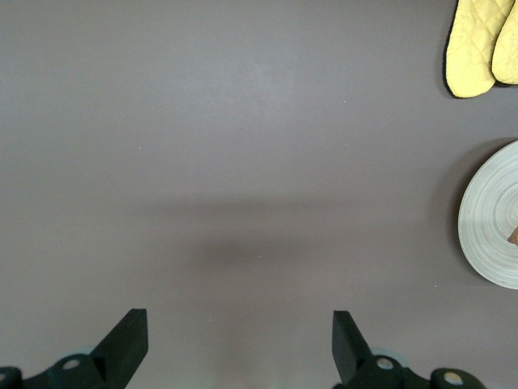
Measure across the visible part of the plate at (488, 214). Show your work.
Real size ~ 22.6 cm
Edge pixels: (488, 160), (488, 279)
Size in the image = 279 - 160 = 119 px
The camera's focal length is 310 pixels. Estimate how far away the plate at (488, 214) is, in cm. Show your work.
Distance = focal length * real size / size in the image = 310 * 22.6 / 119 = 58.9 cm
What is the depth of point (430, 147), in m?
0.575
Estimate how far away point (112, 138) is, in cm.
55.1
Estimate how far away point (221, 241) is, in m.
0.594
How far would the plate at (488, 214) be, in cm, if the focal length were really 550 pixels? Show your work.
Distance = focal length * real size / size in the image = 550 * 22.6 / 119 = 104.5 cm
